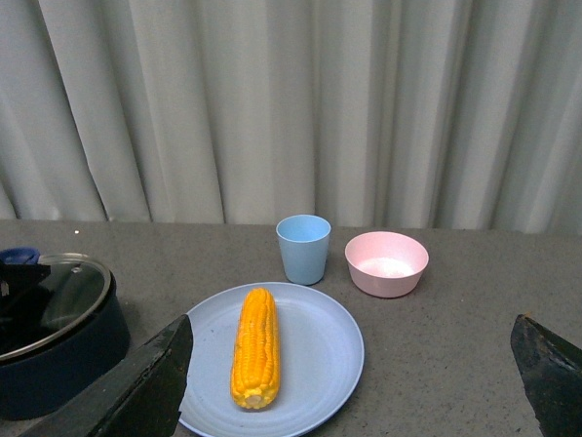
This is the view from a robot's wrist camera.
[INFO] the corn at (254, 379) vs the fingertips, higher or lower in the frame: Lower
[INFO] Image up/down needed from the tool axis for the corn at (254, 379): Down
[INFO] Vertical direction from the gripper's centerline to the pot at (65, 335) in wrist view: Down
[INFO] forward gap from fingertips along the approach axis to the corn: 177 millimetres
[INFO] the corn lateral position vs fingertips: 64 millimetres to the left
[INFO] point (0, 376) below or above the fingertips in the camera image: Below
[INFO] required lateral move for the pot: Left
